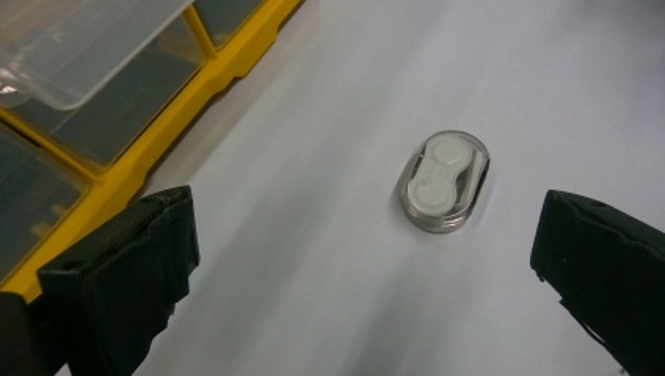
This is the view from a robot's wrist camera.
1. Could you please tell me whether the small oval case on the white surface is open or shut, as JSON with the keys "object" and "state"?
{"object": "small oval case", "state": "shut"}
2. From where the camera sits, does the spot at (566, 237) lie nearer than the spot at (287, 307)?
yes
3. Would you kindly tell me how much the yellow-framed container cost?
Sorry, the photo can't show its price.
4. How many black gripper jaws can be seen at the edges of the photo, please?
Two gripper jaws
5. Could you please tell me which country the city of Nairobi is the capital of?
Nairobi is the capital of Kenya.
